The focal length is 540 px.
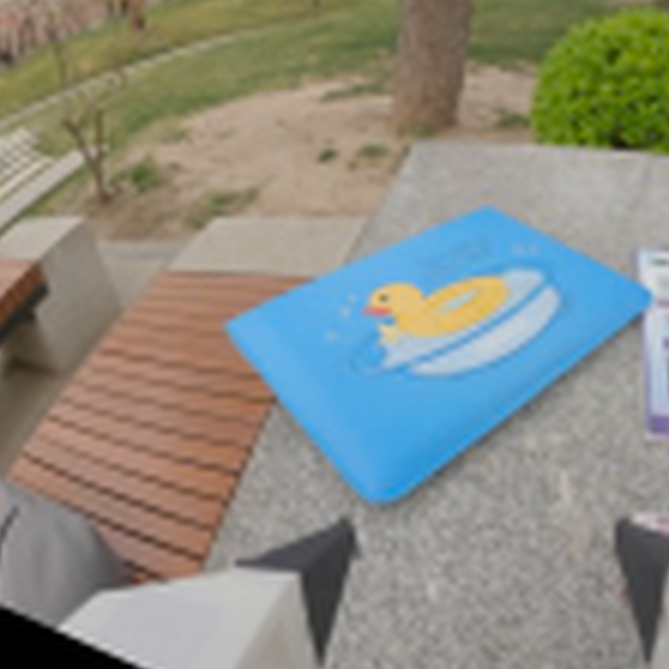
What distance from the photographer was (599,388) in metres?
0.391

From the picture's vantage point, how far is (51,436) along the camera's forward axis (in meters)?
0.946

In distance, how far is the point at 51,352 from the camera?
70.97 inches

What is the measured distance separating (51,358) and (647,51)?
7.920ft

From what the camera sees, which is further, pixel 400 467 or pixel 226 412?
pixel 226 412

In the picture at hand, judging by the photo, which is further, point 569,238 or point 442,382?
point 569,238

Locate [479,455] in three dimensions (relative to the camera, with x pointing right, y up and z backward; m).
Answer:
(0.101, -0.089, -0.367)

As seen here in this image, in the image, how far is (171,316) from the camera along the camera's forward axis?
1.222m

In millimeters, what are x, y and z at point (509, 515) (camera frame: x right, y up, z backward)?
(110, -123, -322)

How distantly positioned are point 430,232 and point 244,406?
1.757 feet

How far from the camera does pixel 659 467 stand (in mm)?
320

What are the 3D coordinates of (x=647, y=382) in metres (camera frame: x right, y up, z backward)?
(0.256, -0.045, -0.381)

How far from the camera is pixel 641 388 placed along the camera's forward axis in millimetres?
380

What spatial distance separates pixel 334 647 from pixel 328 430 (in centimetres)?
15.6

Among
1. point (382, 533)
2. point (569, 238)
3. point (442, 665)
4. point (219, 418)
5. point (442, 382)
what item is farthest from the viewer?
point (219, 418)

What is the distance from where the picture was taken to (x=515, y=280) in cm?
47.3

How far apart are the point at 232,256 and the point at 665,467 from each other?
4.095 feet

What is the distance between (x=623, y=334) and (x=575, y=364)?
0.265 ft

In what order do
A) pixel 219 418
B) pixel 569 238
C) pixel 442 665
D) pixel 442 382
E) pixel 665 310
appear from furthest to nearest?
1. pixel 219 418
2. pixel 569 238
3. pixel 665 310
4. pixel 442 382
5. pixel 442 665

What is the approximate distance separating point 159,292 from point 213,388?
0.439 metres

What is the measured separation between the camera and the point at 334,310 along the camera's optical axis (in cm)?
47.7

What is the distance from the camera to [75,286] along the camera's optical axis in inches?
74.10

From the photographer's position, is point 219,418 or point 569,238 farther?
point 219,418
